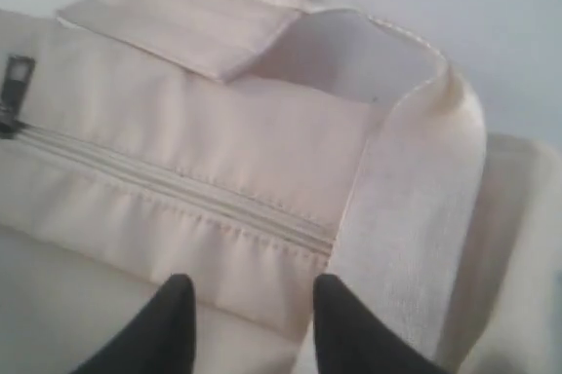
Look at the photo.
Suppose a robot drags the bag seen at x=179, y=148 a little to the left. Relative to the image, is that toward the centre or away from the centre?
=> away from the centre
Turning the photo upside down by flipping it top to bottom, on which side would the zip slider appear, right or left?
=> left
